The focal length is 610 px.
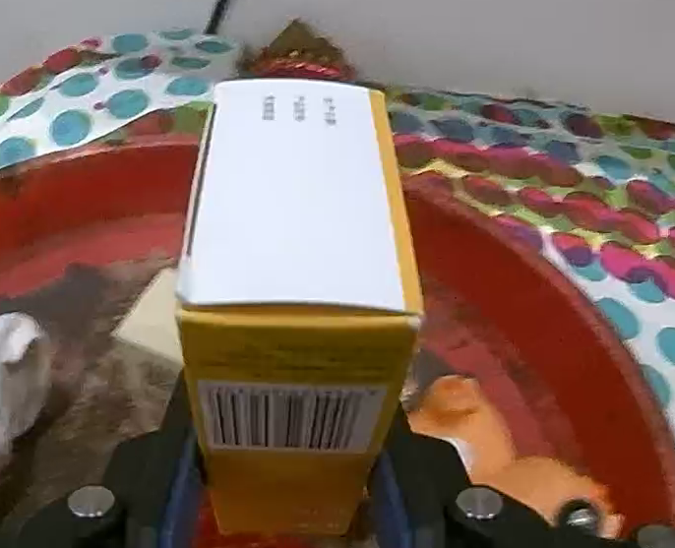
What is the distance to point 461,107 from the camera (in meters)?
0.37

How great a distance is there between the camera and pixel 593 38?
13.96 inches

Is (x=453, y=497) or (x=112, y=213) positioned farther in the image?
(x=112, y=213)

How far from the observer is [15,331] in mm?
174

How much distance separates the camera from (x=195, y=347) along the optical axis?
0.07 metres

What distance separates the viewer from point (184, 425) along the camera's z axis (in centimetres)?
9.9

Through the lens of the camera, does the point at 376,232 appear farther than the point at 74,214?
No

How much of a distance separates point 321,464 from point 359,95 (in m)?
0.06

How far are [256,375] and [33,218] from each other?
0.715 feet

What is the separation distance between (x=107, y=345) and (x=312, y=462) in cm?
15.7

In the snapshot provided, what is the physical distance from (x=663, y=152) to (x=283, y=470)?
1.200ft

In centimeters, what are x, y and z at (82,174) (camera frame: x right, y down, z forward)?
(-11.4, -4.4, 25.2)

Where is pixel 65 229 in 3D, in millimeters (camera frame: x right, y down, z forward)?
(-125, -19, 258)

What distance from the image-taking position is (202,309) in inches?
2.66

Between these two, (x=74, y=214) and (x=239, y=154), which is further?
(x=74, y=214)

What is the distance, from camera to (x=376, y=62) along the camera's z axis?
39.0 centimetres

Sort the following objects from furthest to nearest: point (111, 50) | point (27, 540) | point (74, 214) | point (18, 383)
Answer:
1. point (111, 50)
2. point (74, 214)
3. point (18, 383)
4. point (27, 540)

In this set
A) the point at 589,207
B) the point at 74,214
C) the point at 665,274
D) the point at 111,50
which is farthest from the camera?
the point at 111,50

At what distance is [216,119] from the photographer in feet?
0.30

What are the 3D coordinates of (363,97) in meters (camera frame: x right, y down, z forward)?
(0.005, -0.029, 0.098)

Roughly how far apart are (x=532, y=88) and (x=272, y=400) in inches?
14.48

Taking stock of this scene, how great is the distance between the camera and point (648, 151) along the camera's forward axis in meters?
0.36

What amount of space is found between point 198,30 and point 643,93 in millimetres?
317
